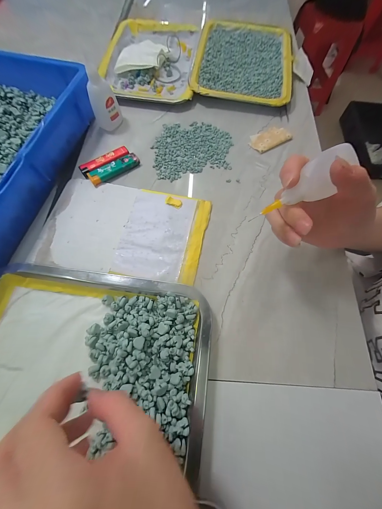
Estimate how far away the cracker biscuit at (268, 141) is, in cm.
32.5
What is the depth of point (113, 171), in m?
0.288
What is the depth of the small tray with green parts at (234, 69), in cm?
38.3
